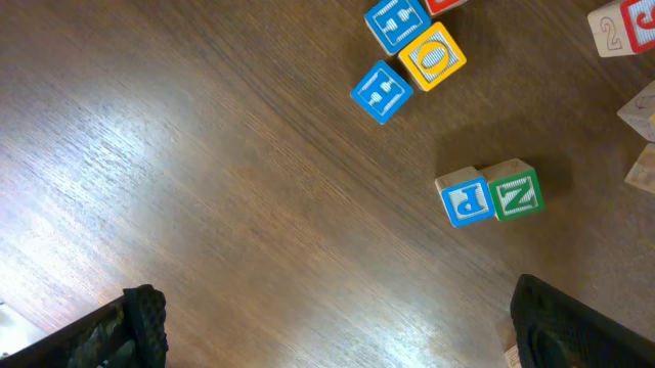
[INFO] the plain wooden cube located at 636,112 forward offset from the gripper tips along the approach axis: 0.135 m
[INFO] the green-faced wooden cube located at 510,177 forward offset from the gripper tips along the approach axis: 0.127 m
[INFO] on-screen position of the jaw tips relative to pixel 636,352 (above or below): Above
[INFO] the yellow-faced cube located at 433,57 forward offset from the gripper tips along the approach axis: 0.148 m
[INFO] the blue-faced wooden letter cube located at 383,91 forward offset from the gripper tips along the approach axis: 0.149 m
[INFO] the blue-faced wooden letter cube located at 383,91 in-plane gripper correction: 0.036 m right; 0.032 m up
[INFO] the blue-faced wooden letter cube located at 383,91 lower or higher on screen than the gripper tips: Higher
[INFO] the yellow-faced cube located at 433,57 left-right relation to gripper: Right
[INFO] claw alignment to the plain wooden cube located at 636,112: 0.193 m right; 0.022 m up
